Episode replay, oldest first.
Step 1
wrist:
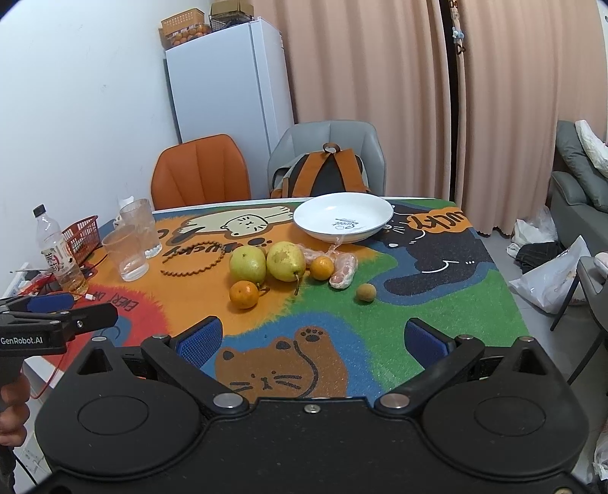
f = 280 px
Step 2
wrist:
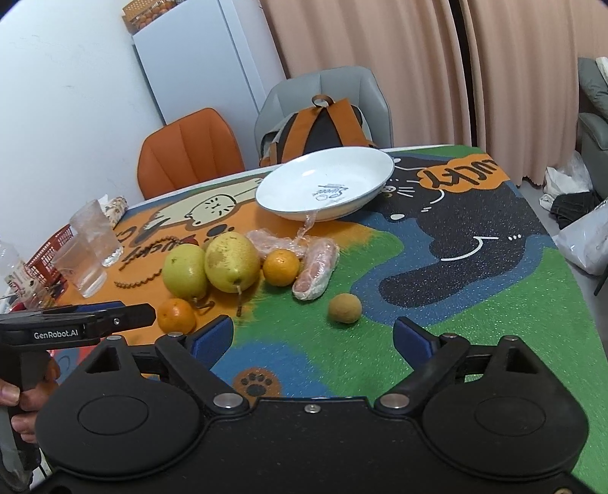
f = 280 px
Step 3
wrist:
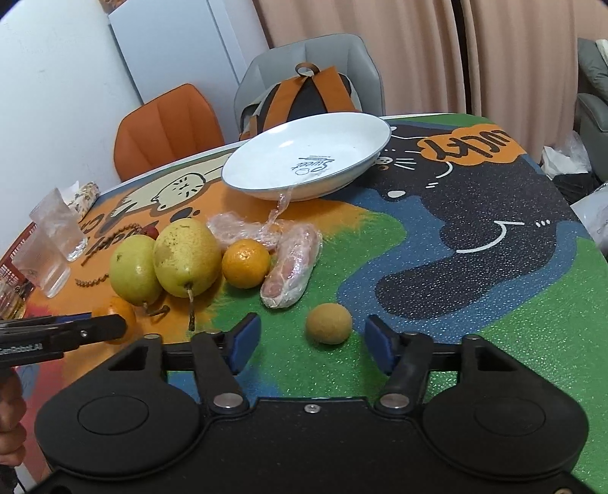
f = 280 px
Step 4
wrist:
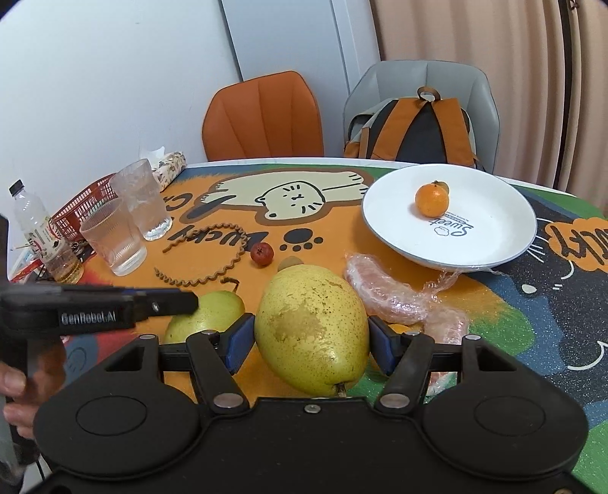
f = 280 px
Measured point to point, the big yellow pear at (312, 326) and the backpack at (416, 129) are 67.8 cm apart.
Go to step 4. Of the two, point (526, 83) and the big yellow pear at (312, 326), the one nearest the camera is the big yellow pear at (312, 326).
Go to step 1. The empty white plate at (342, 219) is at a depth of 62.1 cm.
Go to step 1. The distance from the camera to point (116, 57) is 78.7 cm.
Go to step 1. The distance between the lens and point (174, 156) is 121.6 cm.
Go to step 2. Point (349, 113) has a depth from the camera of 74.5 cm.
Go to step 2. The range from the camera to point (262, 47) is 106.1 cm.
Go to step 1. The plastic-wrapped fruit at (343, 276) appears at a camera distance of 42.7 cm.
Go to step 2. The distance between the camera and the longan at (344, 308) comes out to 23.2 cm.
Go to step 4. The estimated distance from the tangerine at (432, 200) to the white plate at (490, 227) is 8.1 cm.
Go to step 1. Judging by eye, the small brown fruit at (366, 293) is 39.2 cm from the camera.
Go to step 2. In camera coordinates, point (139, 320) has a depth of 19.1 cm.
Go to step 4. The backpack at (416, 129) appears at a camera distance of 63.7 cm.
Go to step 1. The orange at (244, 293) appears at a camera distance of 39.8 cm.
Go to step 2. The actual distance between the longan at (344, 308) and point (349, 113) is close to 68.1 cm.
